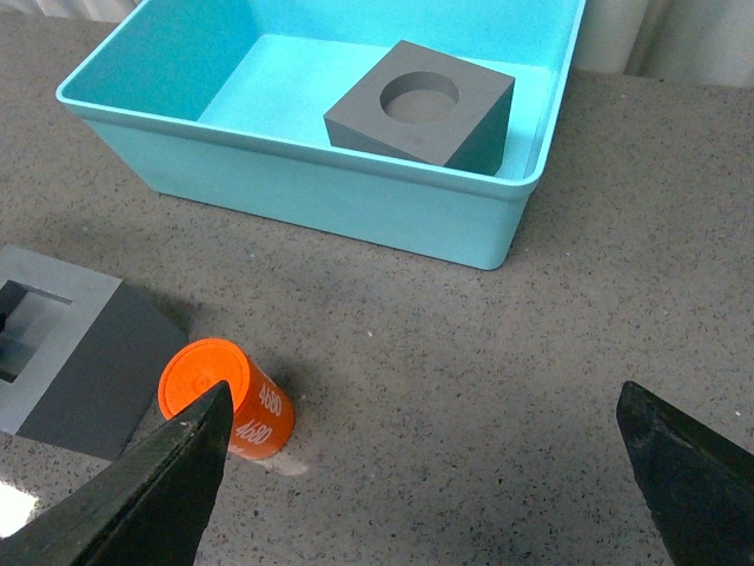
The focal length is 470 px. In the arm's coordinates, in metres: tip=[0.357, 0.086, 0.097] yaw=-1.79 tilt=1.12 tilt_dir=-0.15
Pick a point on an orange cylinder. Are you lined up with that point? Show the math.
Orange cylinder: pixel (210, 360)
Going straight down, the gripper lands at: (434, 518)
Error right in the picture ≈ -0.102 m
Error up in the picture ≈ 0.059 m
Picture right, in the arm's axes = (cos(yaw), sin(yaw)) = (cos(-1.79), sin(-1.79)) = (-0.217, -0.976)
Picture up, in the arm's axes = (-sin(yaw), cos(yaw)) = (0.976, -0.217)
Move = error right × picture right + error up × picture up = -0.102 × (-0.217, -0.976) + 0.059 × (0.976, -0.217) = (0.080, 0.087) m
New position = tip + move = (0.357, 0.086) + (0.080, 0.087) = (0.437, 0.173) m
Distance to move = √(0.080² + 0.087²) = 0.118 m
Lined up (within 0.02 m)? 0.118 ≥ 0.02, so no
